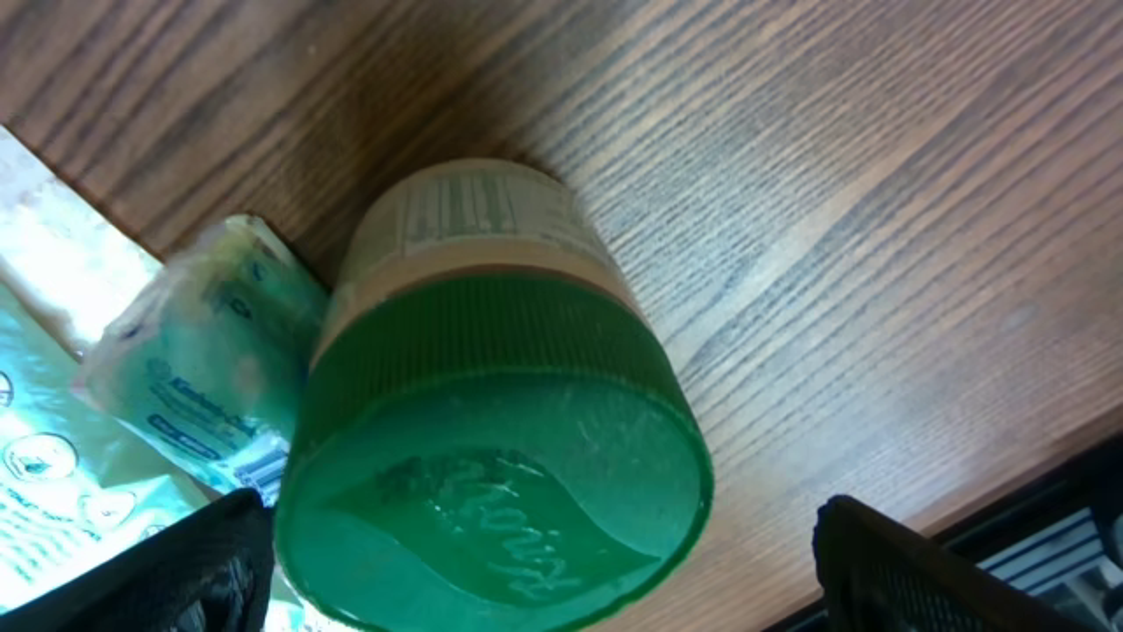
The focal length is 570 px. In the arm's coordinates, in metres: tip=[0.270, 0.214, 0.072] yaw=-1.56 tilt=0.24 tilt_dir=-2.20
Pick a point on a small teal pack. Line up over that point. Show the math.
Small teal pack: at (193, 371)
Going straight down, the gripper lands at: (555, 522)
Error right in the image ≈ -0.060 m
Error up in the image ≈ 0.018 m
Image right, in the arm's axes = (cos(yaw), sin(yaw)) = (cos(-1.56), sin(-1.56)) = (0.011, -1.000)
Image up, in the arm's axes = (-sin(yaw), cos(yaw)) = (1.000, 0.011)
Move = error right · image right + error up · image up = -0.060 · (0.011, -1.000) + 0.018 · (1.000, 0.011) = (0.017, 0.060) m
New position = tip + move = (0.270, 0.214) + (0.017, 0.060) = (0.287, 0.274) m
Distance to move = √(0.017² + 0.060²) = 0.062 m
Lined up already (within 0.02 m)? 0.062 ≥ 0.02, so no
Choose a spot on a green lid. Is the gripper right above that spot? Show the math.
Green lid: at (497, 492)
Going straight down, the gripper lands at: (555, 522)
Error right in the image ≈ -0.010 m
Error up in the image ≈ 0.014 m
Image right, in the arm's axes = (cos(yaw), sin(yaw)) = (cos(-1.56), sin(-1.56)) = (0.011, -1.000)
Image up, in the arm's axes = (-sin(yaw), cos(yaw)) = (1.000, 0.011)
Move = error right · image right + error up · image up = -0.010 · (0.011, -1.000) + 0.014 · (1.000, 0.011) = (0.014, 0.010) m
New position = tip + move = (0.270, 0.214) + (0.014, 0.010) = (0.284, 0.224) m
Distance to move = √(0.014² + 0.010²) = 0.017 m
Lined up (within 0.02 m)? 0.017 < 0.02, so yes
